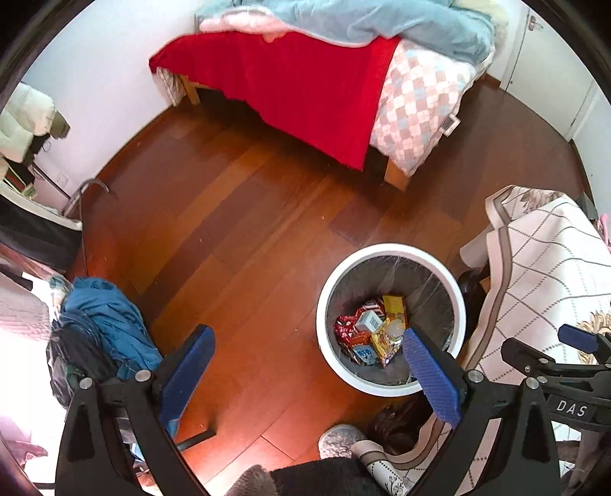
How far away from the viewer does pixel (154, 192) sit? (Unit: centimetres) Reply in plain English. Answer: Around 86.2 cm.
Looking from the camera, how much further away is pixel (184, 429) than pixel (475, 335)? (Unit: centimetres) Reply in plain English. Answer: I'd say 18.5 cm.
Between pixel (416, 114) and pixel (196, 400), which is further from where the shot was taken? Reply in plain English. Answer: Pixel (196, 400) is farther.
